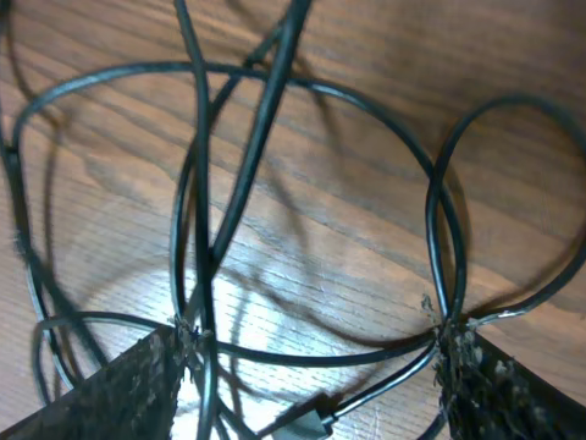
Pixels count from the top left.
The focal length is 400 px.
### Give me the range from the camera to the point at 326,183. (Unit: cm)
18 centimeters

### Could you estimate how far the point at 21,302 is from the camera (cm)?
21 centimeters

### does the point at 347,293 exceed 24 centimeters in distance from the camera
No

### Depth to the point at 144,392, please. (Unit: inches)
3 inches

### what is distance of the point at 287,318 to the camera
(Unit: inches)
7 inches

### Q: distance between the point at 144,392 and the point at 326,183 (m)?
0.12 meters

